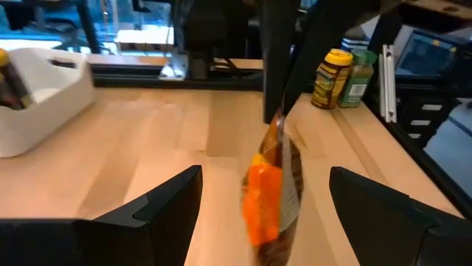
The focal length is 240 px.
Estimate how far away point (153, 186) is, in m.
0.30
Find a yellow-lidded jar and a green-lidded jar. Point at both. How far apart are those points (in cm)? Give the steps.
Yellow-lidded jar: pixel (333, 69), depth ≈ 42.3 cm
Green-lidded jar: pixel (361, 72), depth ≈ 44.4 cm
Gap in the image plane ≈ 6.1 cm
Depth gap = 44.4 - 42.3 = 2.1 cm
Distance = √(gap in the image plane² + depth gap²) = √(6.1² + 2.1²) = 6.5 cm
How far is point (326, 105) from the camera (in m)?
0.46
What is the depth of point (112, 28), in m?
2.83
